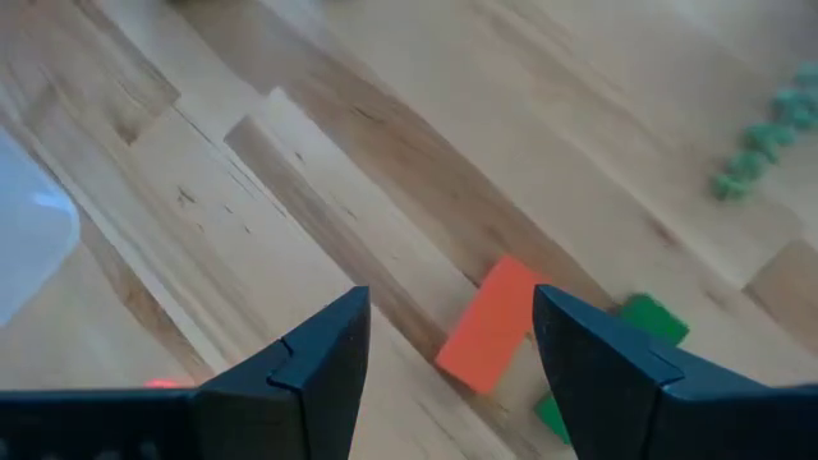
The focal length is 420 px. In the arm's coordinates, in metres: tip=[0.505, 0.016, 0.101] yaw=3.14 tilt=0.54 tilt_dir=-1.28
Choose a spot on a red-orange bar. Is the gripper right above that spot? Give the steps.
Red-orange bar: at (488, 323)
Going straight down, the gripper lands at: (472, 297)
Gap right in the image ≈ 0.007 m
Gap up in the image ≈ -0.013 m
Image right, in the arm's axes = (cos(yaw), sin(yaw)) = (cos(3.14), sin(3.14)) = (-1.000, 0.002)
Image up, in the arm's axes = (-sin(yaw), cos(yaw)) = (-0.002, -1.000)
Move = gap right × image right + gap up × image up = 0.007 × (-1.000, 0.002) + (-0.013) × (-0.002, -1.000) = (-0.007, 0.013) m
Goal = tip + move = (0.505, 0.016) + (-0.007, 0.013) = (0.498, 0.029) m
Length of the move = √((-0.007)² + 0.013²) = 0.015 m
Lined up (within 0.02 m)? 0.015 < 0.02, so yes
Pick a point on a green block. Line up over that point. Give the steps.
Green block: at (652, 321)
Going straight down, the gripper lands at: (472, 297)
Gap right in the image ≈ 0.082 m
Gap up in the image ≈ -0.011 m
Image right, in the arm's axes = (cos(yaw), sin(yaw)) = (cos(3.14), sin(3.14)) = (-1.000, 0.002)
Image up, in the arm's axes = (-sin(yaw), cos(yaw)) = (-0.002, -1.000)
Move = gap right × image right + gap up × image up = 0.082 × (-1.000, 0.002) + (-0.011) × (-0.002, -1.000) = (-0.082, 0.011) m
Goal = tip + move = (0.505, 0.016) + (-0.082, 0.011) = (0.423, 0.027) m
Length of the move = √((-0.082)² + 0.011²) = 0.083 m
Lined up before the move (within 0.02 m)? 0.083 ≥ 0.02, so no
